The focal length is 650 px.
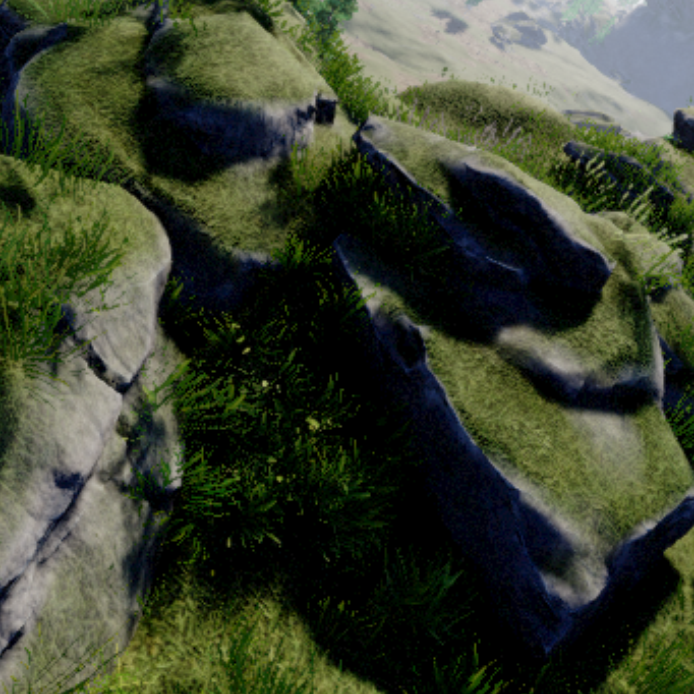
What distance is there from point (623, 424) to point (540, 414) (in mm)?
1168

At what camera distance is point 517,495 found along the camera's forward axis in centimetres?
603

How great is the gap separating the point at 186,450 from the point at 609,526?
4.03 m

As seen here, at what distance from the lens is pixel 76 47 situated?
745cm

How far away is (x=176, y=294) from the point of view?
6.67m

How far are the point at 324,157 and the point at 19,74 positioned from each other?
3.69 m

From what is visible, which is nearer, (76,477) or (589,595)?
(76,477)

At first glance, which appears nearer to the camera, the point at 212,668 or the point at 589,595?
the point at 212,668

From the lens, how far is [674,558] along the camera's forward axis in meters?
8.09

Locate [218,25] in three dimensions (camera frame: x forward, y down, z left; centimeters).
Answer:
(805, -423, 169)

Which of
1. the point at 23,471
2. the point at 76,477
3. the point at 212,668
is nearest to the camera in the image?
the point at 23,471

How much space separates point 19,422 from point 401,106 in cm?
1356

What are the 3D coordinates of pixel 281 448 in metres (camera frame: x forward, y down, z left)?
(6.47, 0.95, 0.65)

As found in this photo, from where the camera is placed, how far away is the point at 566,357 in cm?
707

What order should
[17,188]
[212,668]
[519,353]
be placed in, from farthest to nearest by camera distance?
[519,353] → [212,668] → [17,188]

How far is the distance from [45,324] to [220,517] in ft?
9.69

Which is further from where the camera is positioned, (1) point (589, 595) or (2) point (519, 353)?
(2) point (519, 353)

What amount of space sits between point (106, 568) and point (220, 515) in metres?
1.04

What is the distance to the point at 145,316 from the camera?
5792 millimetres

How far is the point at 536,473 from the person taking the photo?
6.16 meters

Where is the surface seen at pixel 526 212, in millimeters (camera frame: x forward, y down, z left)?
(7603, -1619, -2100)

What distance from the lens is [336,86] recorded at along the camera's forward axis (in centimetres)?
1117

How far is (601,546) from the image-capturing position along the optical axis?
615cm
